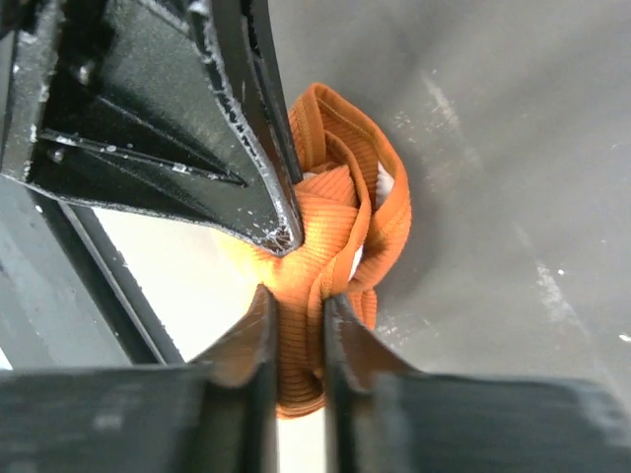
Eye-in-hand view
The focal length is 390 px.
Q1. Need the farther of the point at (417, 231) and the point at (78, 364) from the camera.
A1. point at (78, 364)

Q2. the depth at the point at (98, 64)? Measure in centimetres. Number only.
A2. 7.6

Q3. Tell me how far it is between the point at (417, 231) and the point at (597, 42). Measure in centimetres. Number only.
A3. 8.1

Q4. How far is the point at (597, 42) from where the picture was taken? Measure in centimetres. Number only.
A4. 11.6

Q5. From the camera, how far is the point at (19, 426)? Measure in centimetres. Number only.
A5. 3.1

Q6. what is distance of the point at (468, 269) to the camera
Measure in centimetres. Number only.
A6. 14.7

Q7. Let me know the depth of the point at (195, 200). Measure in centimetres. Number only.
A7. 11.1

